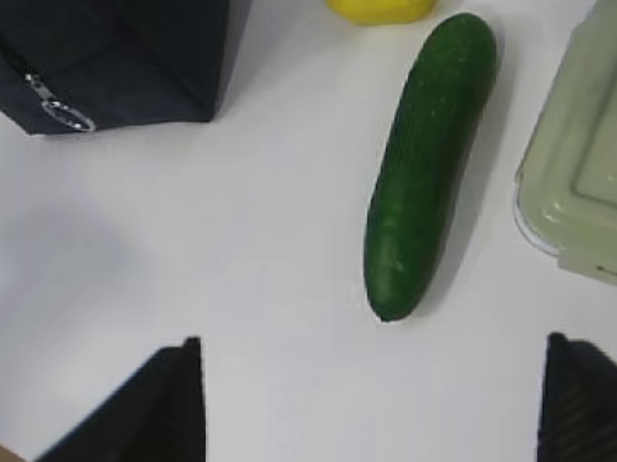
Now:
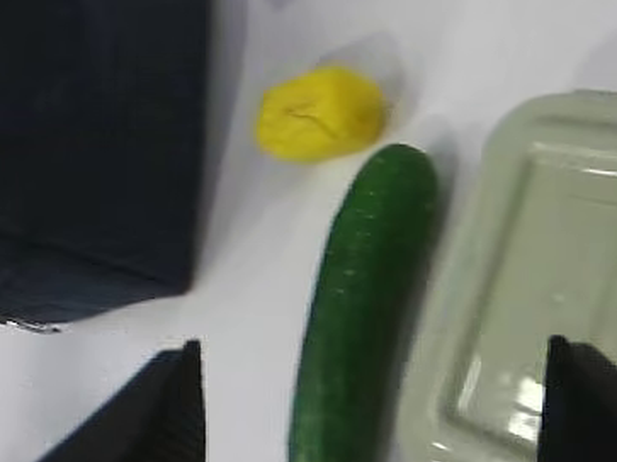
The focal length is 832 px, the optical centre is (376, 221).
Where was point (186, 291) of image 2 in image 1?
[211, 120]
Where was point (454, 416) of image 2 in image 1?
[573, 189]
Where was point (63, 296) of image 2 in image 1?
[112, 92]
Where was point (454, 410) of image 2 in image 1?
[574, 185]
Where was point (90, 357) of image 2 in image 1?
[70, 174]
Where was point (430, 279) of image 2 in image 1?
[478, 126]
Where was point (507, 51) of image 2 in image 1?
out of view
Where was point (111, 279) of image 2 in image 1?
[161, 86]
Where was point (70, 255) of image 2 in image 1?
[145, 49]
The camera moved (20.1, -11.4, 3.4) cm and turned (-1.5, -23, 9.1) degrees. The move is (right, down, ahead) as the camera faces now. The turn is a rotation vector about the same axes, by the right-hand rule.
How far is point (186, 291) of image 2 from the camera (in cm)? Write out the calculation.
Same point in image 1: (211, 120)
Lens distortion: small
Corrected for the turn = (211, 120) rotated by (1.5, 23, -9.1) degrees = (532, 98)
Disparity in x = 532 - 186 = 346 px
Pixels from centre = 532 - 376 = 156 px
Depth = (focal length * move right - pixels from centre * move ahead) / disparity = (832 * 20.1 - 156 * 3.4) / 346 = (16723.2 - 530.4) / 346 = 16192.8 / 346 = 46.8 cm
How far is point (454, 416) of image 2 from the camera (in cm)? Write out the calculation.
Same point in image 1: (573, 189)
Lens distortion: small
Corrected for the turn = (573, 189) rotated by (1.5, 23, -9.1) degrees = (975, 90)
Disparity in x = 975 - 454 = 521 px
Pixels from centre = 975 - 376 = 599 px
Depth = (focal length * move right - pixels from centre * move ahead) / disparity = (832 * 20.1 - 599 * 3.4) / 521 = (16723.2 - 2036.6) / 521 = 14686.6 / 521 = 28.2 cm
